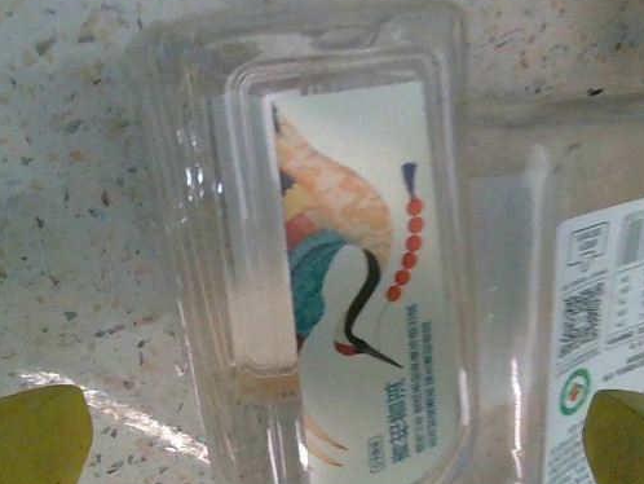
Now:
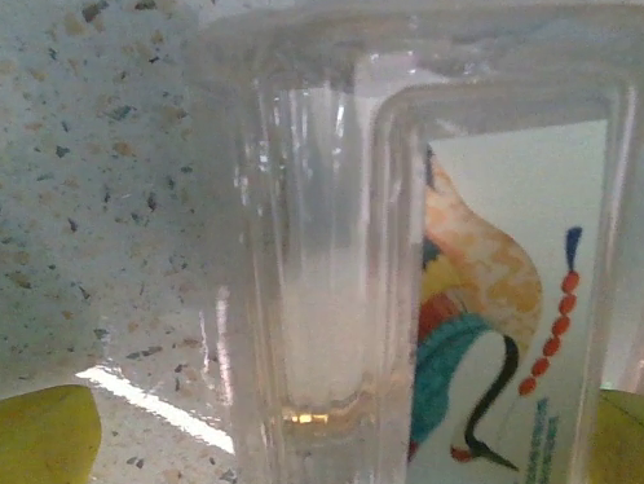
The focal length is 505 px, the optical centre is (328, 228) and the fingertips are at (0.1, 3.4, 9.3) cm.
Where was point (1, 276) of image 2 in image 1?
out of view
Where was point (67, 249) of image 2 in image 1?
[36, 242]
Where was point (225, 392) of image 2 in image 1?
[187, 363]
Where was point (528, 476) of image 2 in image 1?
[412, 374]
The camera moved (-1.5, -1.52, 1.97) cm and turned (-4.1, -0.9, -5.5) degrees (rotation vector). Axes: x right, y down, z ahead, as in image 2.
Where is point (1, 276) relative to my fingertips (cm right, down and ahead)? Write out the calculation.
In image 1: out of view, so can't triangulate
Estimated depth ≈ 9.2 cm
Right of the camera = (x − centre x) × depth ÷ focal length = (1 − 328) × 9.2 ÷ 505 = -6.0 cm
Down from the camera = (y − centre y) × depth ÷ focal length = (276 − 228) × 9.2 ÷ 505 = 0.9 cm
From the fingertips = (right, down, depth) − fingertips = (-6.0, 0.9, 9.2) − (0.1, 3.4, 9.3) = (-6.1, -2.5, -0.1) cm
Between the fingers? no
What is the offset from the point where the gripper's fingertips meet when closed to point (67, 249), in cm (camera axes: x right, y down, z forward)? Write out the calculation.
In image 1: (36, 242)
Lens distortion: small
Corrected for the turn = (36, 242) rotated by (4.1, 0.9, 5.5) degrees = (47, 178)
Shift in y = 178 − 249 = -71 px
Pixels from centre = 178 − 228 = -50 px
Depth = (focal length × move down − pixels from centre × move ahead) ÷ shift = (505 × (-1.52) − (-50) × 1.97) ÷ (-71) = (-767.6 − (-98.5)) ÷ (-71) = -669.1 ÷ (-71) = 9.4 cm
Right of the camera = (x − centre x) × depth ÷ focal length = (67 − 328) × 9.4 ÷ 505 = -4.9 cm
Down from the camera = (y − centre y) × depth ÷ focal length = (249 − 228) × 9.4 ÷ 505 = 0.4 cm
From the fingertips = (right, down, depth) − fingertips = (-4.9, 0.4, 9.4) − (0.1, 3.4, 9.3) = (-5.0, -3.0, 0.1) cm
Between the fingers? no
